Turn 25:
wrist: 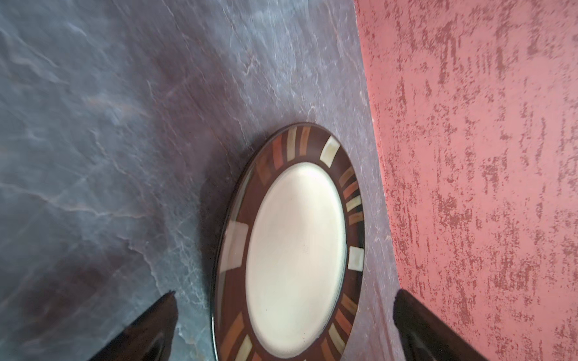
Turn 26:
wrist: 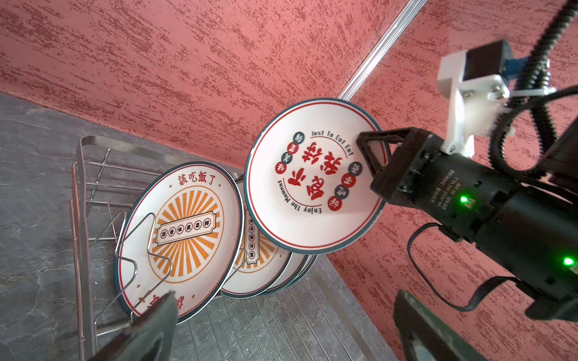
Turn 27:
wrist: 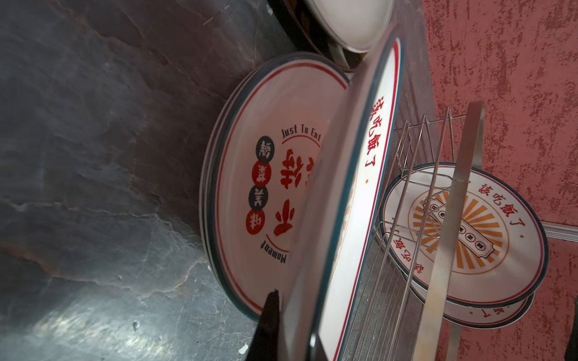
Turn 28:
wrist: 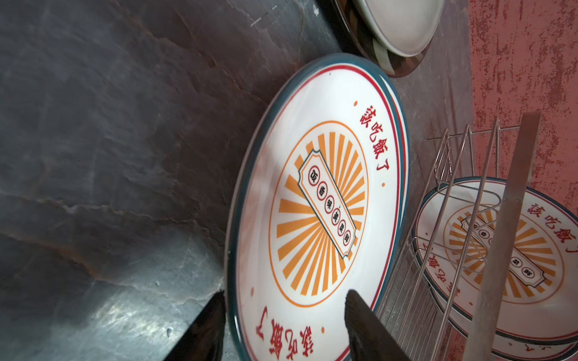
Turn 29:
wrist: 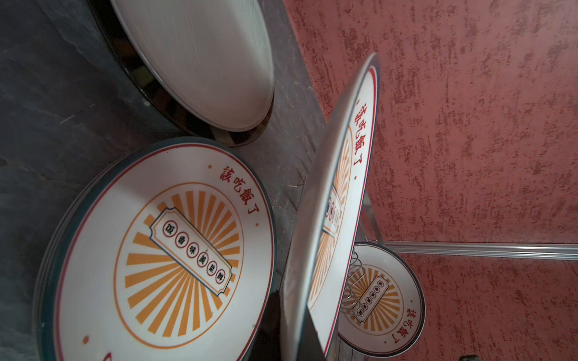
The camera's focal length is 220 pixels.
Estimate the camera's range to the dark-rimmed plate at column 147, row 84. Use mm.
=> 162
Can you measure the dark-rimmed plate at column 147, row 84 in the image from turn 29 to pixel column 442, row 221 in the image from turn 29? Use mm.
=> 919
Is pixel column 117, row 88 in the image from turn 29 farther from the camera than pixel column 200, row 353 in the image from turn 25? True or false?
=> True
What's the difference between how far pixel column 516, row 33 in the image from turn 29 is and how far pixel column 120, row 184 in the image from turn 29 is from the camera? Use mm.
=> 260
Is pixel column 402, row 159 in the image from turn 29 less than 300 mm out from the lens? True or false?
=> False
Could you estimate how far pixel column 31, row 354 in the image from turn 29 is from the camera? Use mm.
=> 120
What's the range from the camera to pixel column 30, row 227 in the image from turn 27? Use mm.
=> 89
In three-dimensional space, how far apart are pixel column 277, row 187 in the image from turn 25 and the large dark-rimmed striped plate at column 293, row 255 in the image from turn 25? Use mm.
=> 61
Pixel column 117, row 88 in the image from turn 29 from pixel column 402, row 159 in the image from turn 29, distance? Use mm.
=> 669
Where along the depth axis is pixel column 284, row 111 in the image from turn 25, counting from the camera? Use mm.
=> 207
